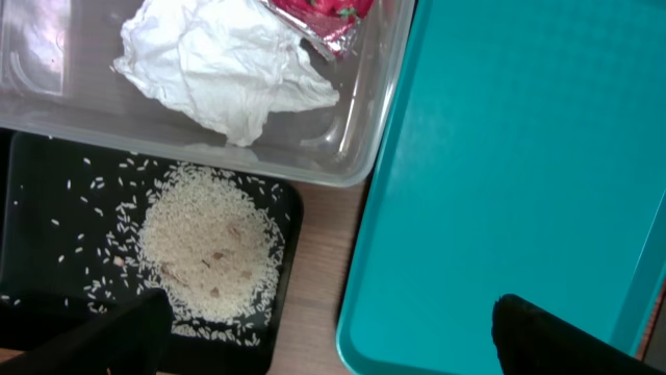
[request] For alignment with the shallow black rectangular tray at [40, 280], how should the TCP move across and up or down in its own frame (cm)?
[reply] Go 27.2 cm to the left and 14.0 cm down.
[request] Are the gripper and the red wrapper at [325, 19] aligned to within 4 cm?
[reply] no
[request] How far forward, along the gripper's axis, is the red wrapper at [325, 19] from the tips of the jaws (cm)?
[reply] Still 21.7 cm.
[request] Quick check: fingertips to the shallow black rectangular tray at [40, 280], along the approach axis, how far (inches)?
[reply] 6.6 in.
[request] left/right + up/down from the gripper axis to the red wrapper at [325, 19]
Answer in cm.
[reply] The in-plane displacement from the gripper axis to the red wrapper at [325, 19] amounts to 0.7 cm to the left and 7.5 cm up.
